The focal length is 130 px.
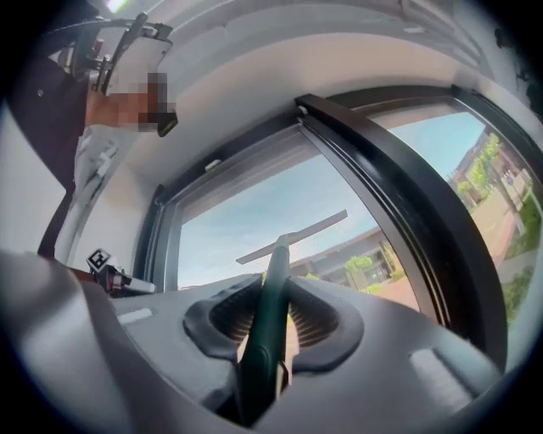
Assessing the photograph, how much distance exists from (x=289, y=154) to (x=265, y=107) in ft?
0.77

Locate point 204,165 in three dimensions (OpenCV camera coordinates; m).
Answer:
(-0.281, -0.199, 0.470)

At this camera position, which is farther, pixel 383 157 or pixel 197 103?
pixel 197 103

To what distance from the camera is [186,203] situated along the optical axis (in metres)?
0.63

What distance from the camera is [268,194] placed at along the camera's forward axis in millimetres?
486

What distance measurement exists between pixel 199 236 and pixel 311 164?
577 millimetres

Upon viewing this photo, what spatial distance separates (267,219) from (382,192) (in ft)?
1.09

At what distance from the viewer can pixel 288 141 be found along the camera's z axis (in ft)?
1.68

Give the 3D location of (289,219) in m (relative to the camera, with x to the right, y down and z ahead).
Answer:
(0.050, 0.015, 0.392)

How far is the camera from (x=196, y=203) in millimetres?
640

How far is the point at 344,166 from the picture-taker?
0.969 feet

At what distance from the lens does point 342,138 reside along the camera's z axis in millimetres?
280

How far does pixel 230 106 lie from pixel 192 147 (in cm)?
25.4

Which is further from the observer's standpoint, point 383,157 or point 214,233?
point 214,233

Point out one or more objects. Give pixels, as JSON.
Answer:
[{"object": "pale blade", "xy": [292, 237]}]

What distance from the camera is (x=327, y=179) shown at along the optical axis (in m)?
0.39

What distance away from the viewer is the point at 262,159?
1.805 feet
